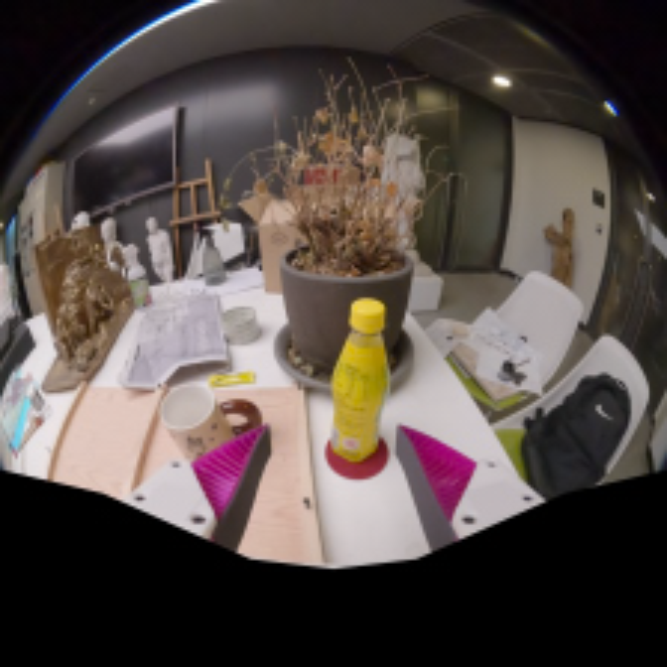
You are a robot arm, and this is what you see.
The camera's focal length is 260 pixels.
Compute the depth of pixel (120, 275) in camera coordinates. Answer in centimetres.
66.1 cm

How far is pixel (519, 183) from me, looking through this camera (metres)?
2.484 m

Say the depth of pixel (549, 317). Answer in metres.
0.850 m

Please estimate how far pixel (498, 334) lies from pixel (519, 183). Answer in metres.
3.172 m

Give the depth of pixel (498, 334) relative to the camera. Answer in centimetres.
107.1 cm

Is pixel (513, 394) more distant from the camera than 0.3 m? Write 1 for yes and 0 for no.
1

